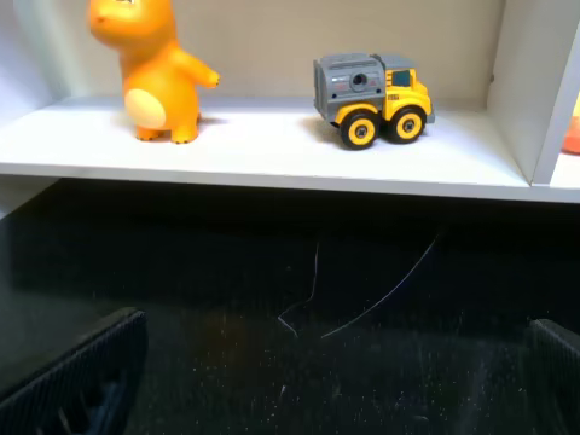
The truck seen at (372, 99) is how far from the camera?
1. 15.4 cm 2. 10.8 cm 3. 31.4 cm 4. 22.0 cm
3. 31.4 cm
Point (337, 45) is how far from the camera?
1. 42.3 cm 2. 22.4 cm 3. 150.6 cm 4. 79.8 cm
1. 42.3 cm
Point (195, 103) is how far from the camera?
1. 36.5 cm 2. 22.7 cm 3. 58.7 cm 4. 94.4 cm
1. 36.5 cm
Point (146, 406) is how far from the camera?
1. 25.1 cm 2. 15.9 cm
1. 25.1 cm
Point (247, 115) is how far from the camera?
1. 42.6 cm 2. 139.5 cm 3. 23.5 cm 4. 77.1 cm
1. 42.6 cm
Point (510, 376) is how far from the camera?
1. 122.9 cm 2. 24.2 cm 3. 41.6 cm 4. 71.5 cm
2. 24.2 cm
